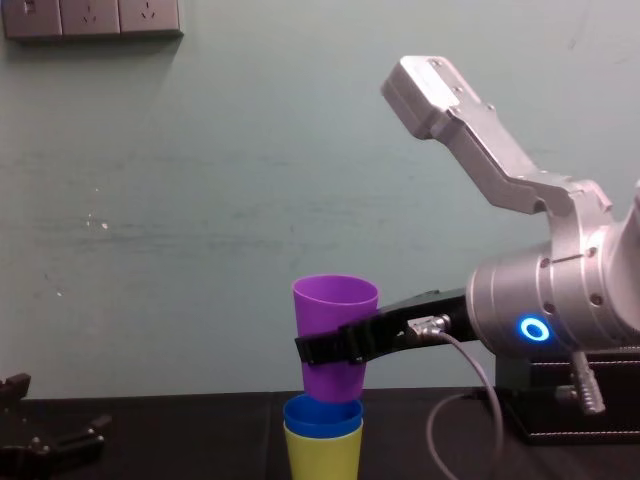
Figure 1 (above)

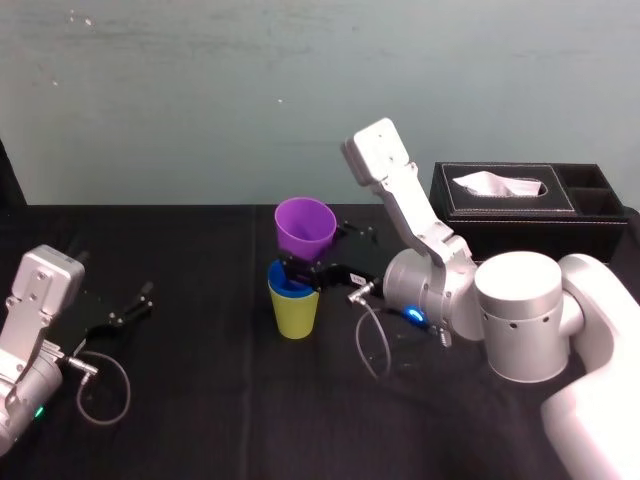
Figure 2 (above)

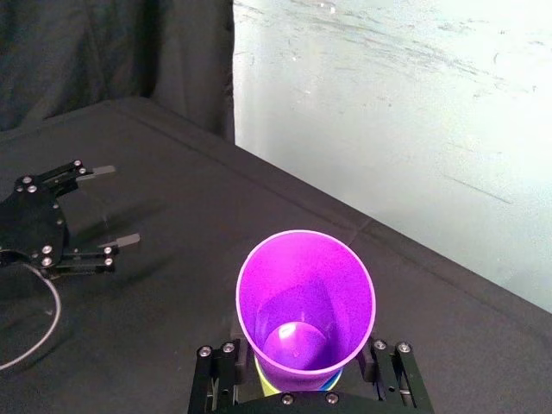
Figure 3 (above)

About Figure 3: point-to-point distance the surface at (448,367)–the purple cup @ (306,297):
22.1 centimetres
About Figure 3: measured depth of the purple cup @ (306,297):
19.4 centimetres
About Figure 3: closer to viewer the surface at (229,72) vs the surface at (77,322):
The surface at (77,322)
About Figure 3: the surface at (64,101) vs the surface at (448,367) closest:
The surface at (448,367)
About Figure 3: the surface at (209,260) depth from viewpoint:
40.7 centimetres
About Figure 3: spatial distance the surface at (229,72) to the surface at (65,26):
33.0 centimetres
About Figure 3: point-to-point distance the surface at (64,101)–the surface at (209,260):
51.0 centimetres
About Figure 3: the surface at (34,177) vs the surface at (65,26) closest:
The surface at (34,177)
